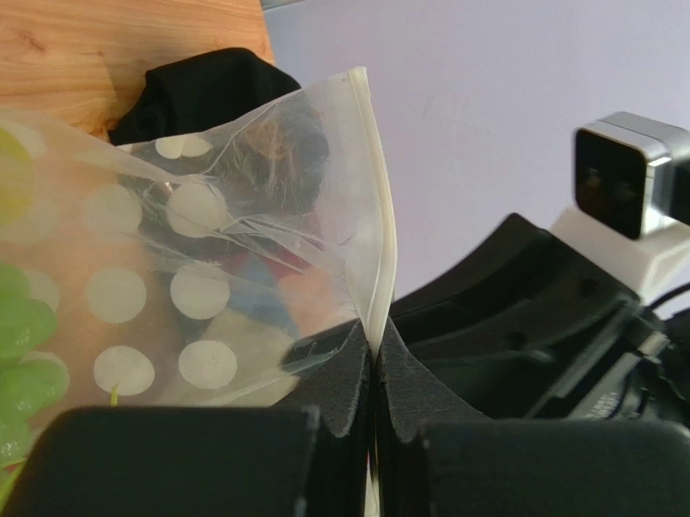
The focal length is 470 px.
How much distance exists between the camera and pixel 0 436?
0.15 meters

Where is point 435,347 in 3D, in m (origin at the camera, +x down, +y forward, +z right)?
(0.033, 0.169, 0.034)

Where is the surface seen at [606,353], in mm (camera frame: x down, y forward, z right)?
(36, 168, 99)

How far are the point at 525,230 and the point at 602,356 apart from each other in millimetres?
60

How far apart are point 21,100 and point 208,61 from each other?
5.38 inches

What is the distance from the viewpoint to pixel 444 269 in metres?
0.78

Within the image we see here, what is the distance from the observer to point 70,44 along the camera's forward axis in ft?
1.10

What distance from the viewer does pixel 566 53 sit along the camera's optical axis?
0.63 m

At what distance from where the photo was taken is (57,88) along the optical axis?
0.32m

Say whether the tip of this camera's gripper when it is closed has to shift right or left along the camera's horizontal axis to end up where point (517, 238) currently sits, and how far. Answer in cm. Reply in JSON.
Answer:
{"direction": "right", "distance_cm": 6.5}

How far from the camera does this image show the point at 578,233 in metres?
0.20

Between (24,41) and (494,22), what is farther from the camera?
(494,22)

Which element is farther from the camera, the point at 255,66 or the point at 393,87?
the point at 393,87

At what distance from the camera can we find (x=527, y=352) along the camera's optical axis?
0.529 ft

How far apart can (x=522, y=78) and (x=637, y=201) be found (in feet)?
1.83

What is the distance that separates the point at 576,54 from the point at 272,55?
422mm

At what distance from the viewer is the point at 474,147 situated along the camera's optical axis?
703 millimetres

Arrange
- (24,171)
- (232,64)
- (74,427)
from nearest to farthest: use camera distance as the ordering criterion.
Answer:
(74,427)
(24,171)
(232,64)

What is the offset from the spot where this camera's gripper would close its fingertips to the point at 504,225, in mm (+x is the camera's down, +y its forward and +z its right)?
(-35, 57, 62)

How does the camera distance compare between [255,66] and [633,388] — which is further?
[255,66]

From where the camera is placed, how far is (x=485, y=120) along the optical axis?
68.5 centimetres

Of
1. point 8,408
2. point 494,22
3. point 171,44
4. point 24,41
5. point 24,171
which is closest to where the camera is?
point 8,408

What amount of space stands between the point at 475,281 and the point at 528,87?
566 millimetres

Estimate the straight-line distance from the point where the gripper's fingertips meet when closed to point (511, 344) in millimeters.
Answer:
55

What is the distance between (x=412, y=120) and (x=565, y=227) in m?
0.54

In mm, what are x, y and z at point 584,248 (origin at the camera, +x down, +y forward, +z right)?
(-4, 189, 101)

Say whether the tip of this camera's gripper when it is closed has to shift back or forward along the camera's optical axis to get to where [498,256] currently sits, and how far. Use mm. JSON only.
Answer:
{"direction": "forward", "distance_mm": 48}
